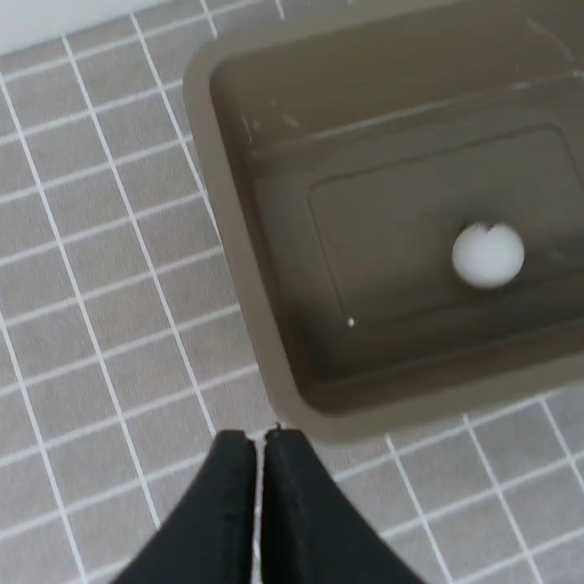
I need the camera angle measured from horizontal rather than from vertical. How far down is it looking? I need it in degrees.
about 74 deg
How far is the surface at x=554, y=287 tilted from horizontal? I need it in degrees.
about 0 deg
